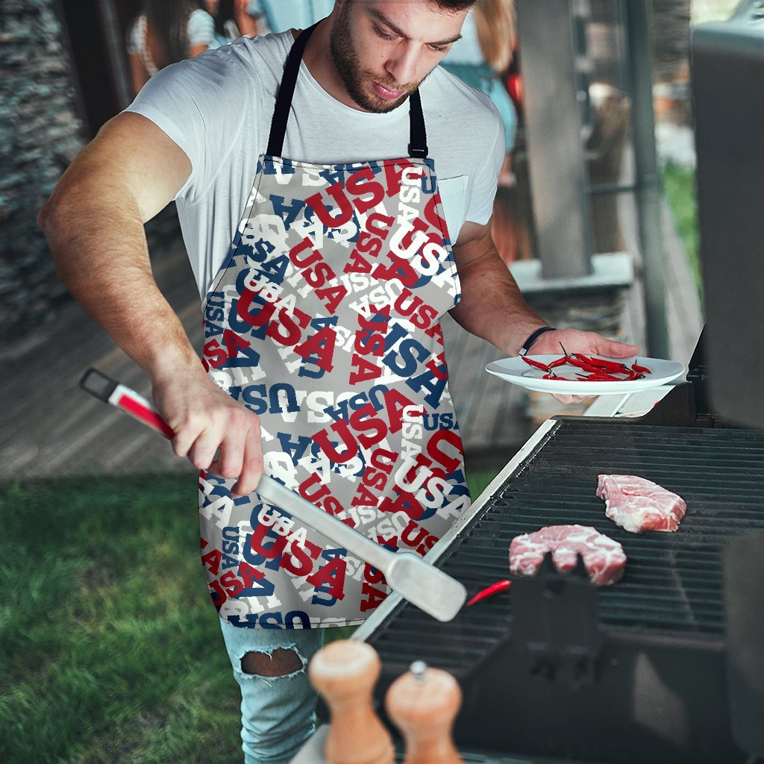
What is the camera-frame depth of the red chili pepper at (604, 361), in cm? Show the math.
Edges: (574, 356), (626, 361)
Actual size across the line of sight: about 9.9 cm
Size in the image = sqrt((626 - 574)^2 + (361 - 356)^2) = 52 px
Focal length: about 970 px
Depth = focal length * actual size / size in the image = 970 * 9.9 / 52 = 184.7 cm
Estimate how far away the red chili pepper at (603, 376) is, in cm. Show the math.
Edges: (586, 380), (623, 380)
Actual size across the line of sight: about 6.8 cm
Size in the image = 623 - 586 = 37 px
Depth = focal length * actual size / size in the image = 970 * 6.8 / 37 = 178.3 cm
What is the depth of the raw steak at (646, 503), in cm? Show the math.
Edges: (596, 490), (684, 516)
Actual size across the line of sight: about 13.7 cm
Size in the image = sqrt((684 - 596)^2 + (516 - 490)^2) = 92 px
Depth = focal length * actual size / size in the image = 970 * 13.7 / 92 = 144.4 cm
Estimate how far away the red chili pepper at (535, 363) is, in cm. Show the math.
Edges: (521, 358), (549, 368)
Actual size across the line of sight: about 5.7 cm
Size in the image = sqrt((549 - 521)^2 + (368 - 358)^2) = 30 px
Depth = focal length * actual size / size in the image = 970 * 5.7 / 30 = 184.3 cm
